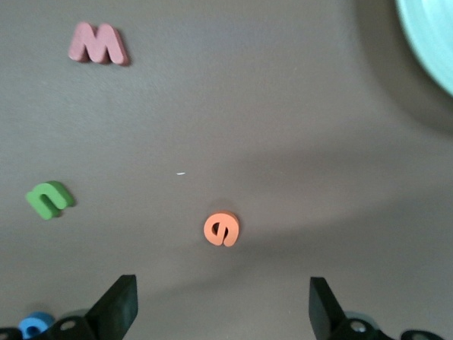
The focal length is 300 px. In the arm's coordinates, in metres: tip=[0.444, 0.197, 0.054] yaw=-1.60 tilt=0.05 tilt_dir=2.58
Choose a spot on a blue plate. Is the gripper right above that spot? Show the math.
Blue plate: at (443, 23)
Going straight down, the gripper lands at: (231, 245)
Offset right in the picture: about 0.139 m
Offset up in the picture: about 0.151 m
Picture right, in the arm's axes = (cos(yaw), sin(yaw)) = (cos(-1.60), sin(-1.60)) = (-0.029, -1.000)
Picture up, in the arm's axes = (-sin(yaw), cos(yaw)) = (1.000, -0.029)
Move = offset right * picture right + offset up * picture up = 0.139 * (-0.029, -1.000) + 0.151 * (1.000, -0.029) = (0.147, -0.143) m
Goal = tip + move = (0.444, 0.197) + (0.147, -0.143) = (0.591, 0.054) m
Distance to move = sqrt(0.147^2 + (-0.143)^2) = 0.205 m
Lined up (within 0.02 m)? 0.205 >= 0.02, so no
